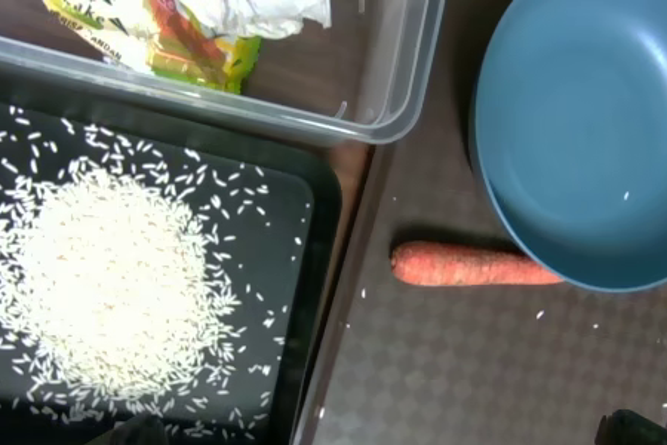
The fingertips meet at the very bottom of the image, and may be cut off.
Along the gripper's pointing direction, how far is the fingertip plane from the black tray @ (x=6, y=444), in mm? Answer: approximately 115mm
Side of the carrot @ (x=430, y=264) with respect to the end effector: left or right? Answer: right
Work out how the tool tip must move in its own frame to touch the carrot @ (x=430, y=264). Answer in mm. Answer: 30mm right / 52mm down / 188mm forward
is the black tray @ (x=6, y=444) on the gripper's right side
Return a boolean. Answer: false
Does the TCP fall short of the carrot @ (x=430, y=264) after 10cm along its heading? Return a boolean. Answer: true
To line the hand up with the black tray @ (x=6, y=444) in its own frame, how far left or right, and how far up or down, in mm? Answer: 198mm left / 123mm down
